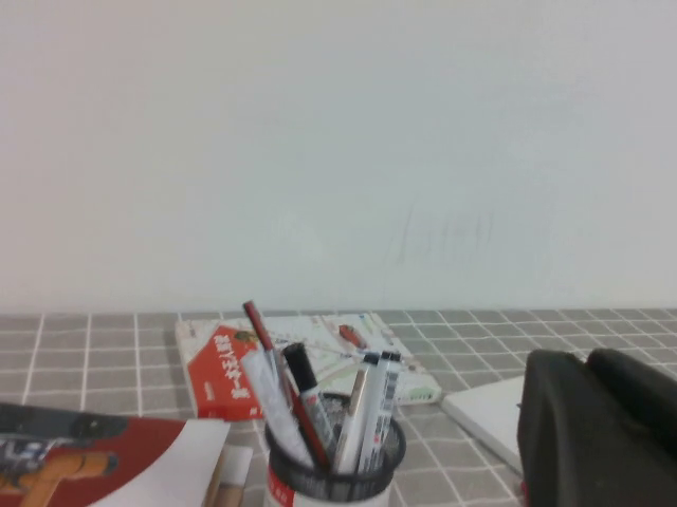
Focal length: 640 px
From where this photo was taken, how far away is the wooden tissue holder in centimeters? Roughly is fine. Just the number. Not visible
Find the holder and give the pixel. (336, 485)
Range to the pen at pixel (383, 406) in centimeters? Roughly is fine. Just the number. 42
